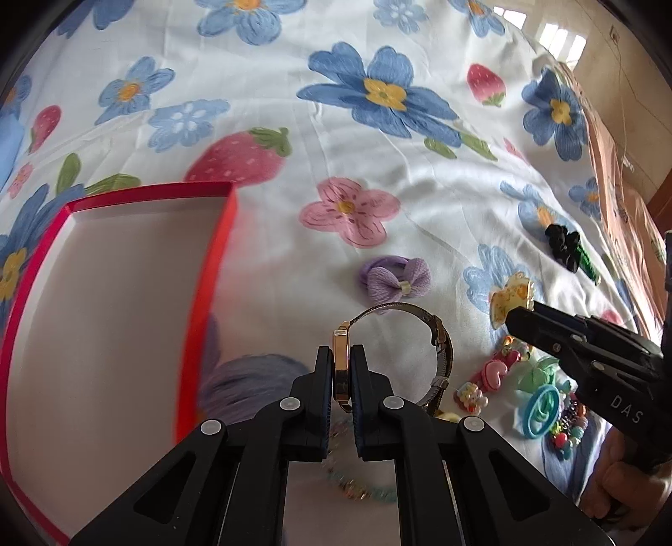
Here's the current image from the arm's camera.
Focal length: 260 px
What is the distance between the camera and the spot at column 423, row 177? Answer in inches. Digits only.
9.6

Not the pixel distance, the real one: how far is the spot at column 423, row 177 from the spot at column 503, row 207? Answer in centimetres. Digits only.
10.5

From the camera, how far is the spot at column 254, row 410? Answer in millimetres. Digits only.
117

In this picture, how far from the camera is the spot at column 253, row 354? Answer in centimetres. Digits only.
13.5

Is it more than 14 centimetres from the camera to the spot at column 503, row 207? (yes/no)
Yes

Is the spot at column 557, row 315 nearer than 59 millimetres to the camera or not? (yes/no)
No

